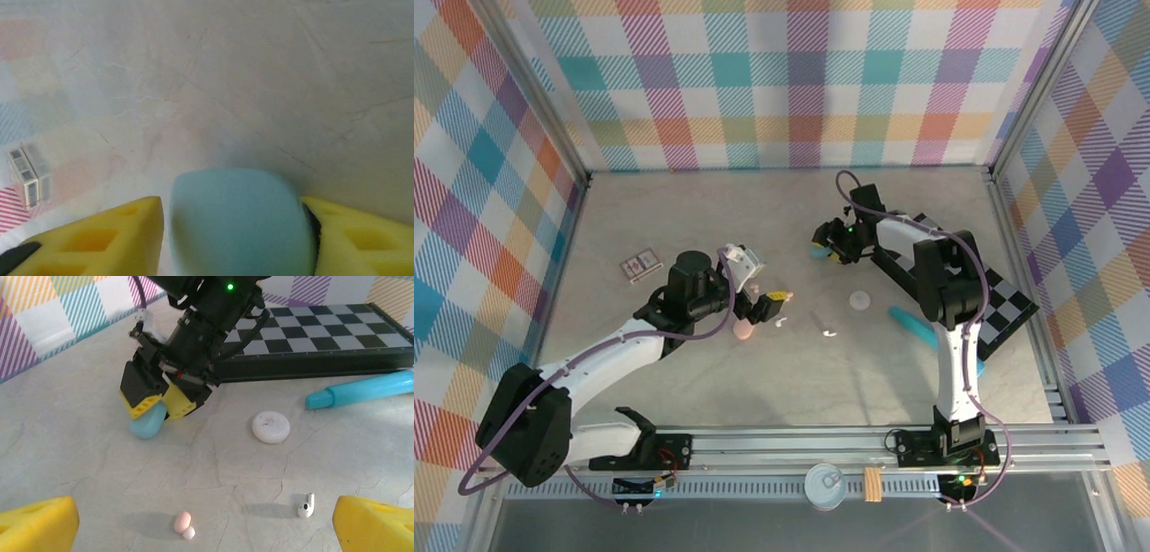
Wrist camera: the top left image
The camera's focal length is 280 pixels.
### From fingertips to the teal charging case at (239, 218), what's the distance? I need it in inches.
roughly 0.7 inches

